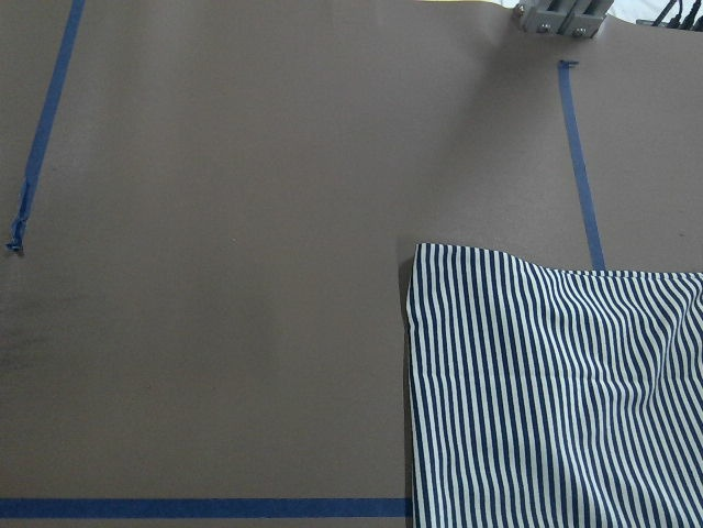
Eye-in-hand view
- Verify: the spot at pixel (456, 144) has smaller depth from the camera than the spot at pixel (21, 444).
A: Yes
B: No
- B
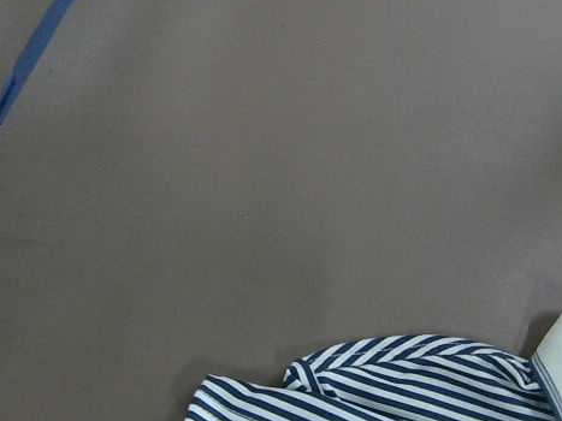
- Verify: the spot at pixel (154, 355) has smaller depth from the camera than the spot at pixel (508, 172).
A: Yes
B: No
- A
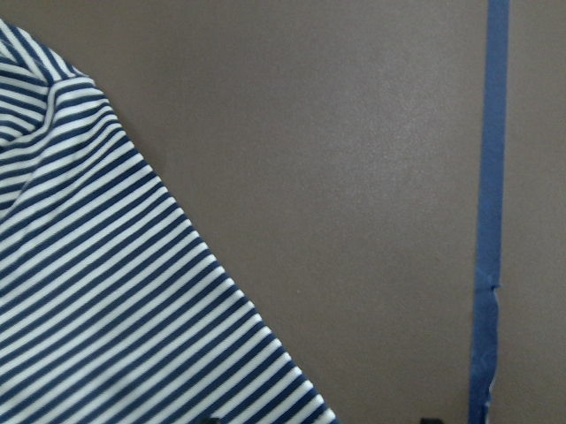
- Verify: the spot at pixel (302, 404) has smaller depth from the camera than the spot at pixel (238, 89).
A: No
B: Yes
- B
